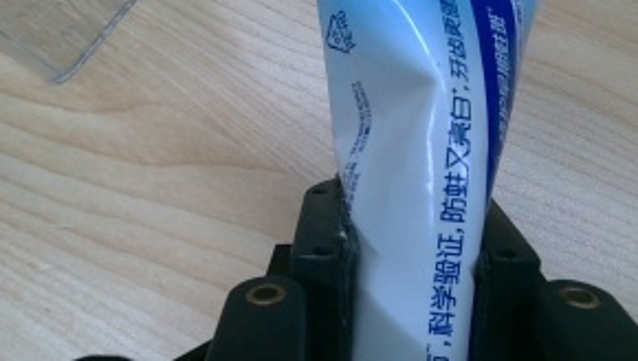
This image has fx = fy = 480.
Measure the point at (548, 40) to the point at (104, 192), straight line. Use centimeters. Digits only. 16.9
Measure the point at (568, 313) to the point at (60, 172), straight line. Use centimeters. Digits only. 17.3
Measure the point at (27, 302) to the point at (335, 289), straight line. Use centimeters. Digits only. 13.7
